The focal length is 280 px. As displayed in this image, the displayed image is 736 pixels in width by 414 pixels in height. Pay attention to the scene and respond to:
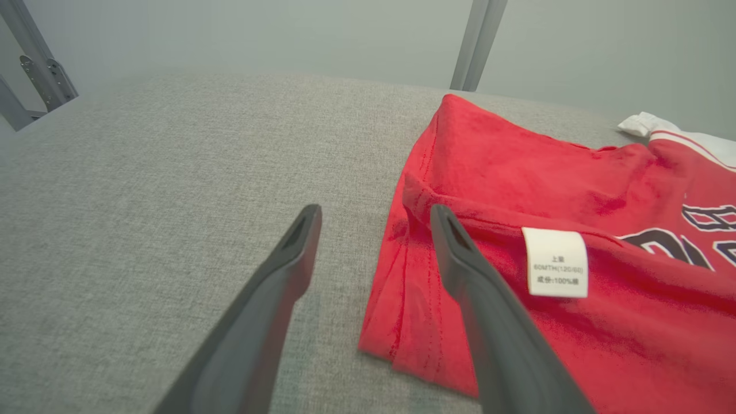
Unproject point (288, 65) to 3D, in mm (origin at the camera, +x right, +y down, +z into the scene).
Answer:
(-189, -298, 638)

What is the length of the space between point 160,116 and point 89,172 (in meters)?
0.081

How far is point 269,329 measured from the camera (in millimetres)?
65

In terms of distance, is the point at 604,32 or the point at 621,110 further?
the point at 621,110

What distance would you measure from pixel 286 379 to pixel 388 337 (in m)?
0.046

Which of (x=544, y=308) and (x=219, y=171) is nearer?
(x=544, y=308)

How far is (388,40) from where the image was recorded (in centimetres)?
59.9

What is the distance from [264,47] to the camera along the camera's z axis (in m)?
0.612

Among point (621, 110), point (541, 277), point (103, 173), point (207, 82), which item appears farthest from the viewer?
point (621, 110)

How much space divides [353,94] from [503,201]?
0.201 metres

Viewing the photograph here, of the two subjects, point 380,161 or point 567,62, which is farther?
point 567,62

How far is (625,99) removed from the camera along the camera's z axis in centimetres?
66.3

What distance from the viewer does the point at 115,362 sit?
0.360 ft

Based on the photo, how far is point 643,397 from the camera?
10.7 cm

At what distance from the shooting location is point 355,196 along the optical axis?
0.186 metres

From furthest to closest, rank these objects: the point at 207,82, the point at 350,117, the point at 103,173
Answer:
the point at 207,82 > the point at 350,117 > the point at 103,173

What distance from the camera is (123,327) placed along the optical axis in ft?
0.391

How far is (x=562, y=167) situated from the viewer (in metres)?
0.215

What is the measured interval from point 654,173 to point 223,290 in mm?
327

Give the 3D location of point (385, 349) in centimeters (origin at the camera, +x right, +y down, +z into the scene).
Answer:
(0.6, 6.7, 11.9)

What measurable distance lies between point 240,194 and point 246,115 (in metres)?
0.105

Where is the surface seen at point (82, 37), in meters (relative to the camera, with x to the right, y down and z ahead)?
(-0.671, -0.365, 0.600)

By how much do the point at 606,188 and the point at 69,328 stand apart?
324 millimetres
